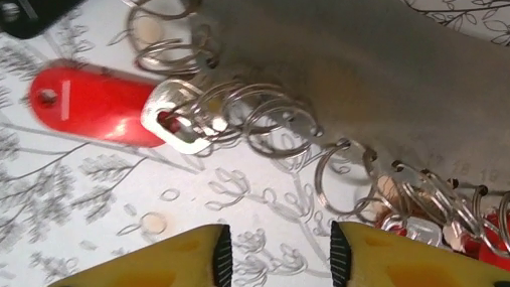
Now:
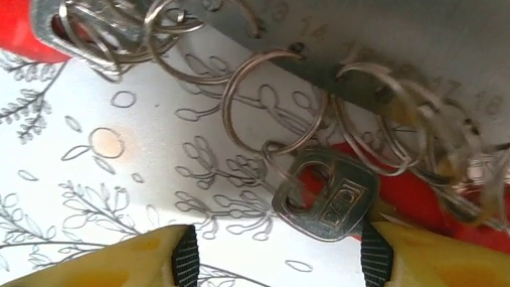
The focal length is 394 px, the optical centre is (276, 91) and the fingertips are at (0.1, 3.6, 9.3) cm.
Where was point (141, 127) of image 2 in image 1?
[179, 213]
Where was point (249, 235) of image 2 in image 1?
[250, 286]
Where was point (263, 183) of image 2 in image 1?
[262, 250]
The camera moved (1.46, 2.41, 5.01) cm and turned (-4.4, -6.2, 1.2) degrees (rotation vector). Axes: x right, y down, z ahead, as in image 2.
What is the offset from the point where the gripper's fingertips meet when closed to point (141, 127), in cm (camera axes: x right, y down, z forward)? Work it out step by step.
Same point in image 1: (179, 213)
Lens distortion: small
Corrected for the turn = (179, 213) rotated by (4.4, 6.2, -1.2) degrees = (227, 180)
Parallax in x = 227 - 141 = 86 px
Pixels from centre = 227 - 276 = -49 px
Depth = (focal length × move right - pixels from centre × move ahead) / parallax = (394 × 1.46 - (-49) × 5.01) / 86 = (575.24 - (-245.49)) / 86 = 820.73 / 86 = 9.5 cm
Right of the camera = (x - centre x) × depth / focal length = (141 - 276) × 9.5 / 394 = -3.3 cm
Down from the camera = (y - centre y) × depth / focal length = (127 - 91) × 9.5 / 394 = 0.9 cm
Offset = (right, down, depth) - fingertips = (-3.3, 0.9, 9.5) - (0.1, 3.6, 9.3) = (-3.4, -2.7, 0.2) cm
Between the fingers? no
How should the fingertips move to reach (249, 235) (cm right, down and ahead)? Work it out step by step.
Same point in image 1: (250, 286)
Lens distortion: small
Corrected for the turn = (250, 286) rotated by (4.4, 6.2, -1.2) degrees = (296, 250)
Parallax in x = 296 - 249 = 47 px
Pixels from centre = 296 - 276 = 20 px
Depth = (focal length × move right - pixels from centre × move ahead) / parallax = (394 × 1.46 - 20 × 5.01) / 47 = (575.24 - 100.2) / 47 = 475.04 / 47 = 10.1 cm
Right of the camera = (x - centre x) × depth / focal length = (249 - 276) × 10.1 / 394 = -0.7 cm
Down from the camera = (y - centre y) × depth / focal length = (235 - 91) × 10.1 / 394 = 3.7 cm
Offset = (right, down, depth) - fingertips = (-0.7, 3.7, 10.1) - (0.1, 3.6, 9.3) = (-0.8, 0.1, 0.8) cm
Between the fingers? maybe
